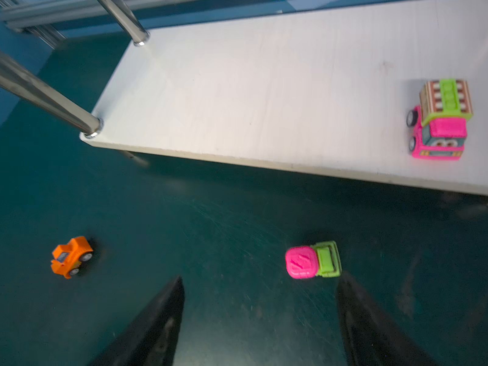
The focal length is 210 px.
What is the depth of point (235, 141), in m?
0.218
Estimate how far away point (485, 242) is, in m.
0.185
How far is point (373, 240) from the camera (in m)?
0.208
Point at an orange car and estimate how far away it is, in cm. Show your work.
Position in the image: (69, 254)
Edges: (62, 245), (79, 269)
Size in the image = sqrt((79 - 62)^2 + (269 - 245)^2) = 29 px
Physical size: about 3.8 cm
Distance = focal length * physical size / size in the image = 210 * 3.8 / 29 = 27.5 cm
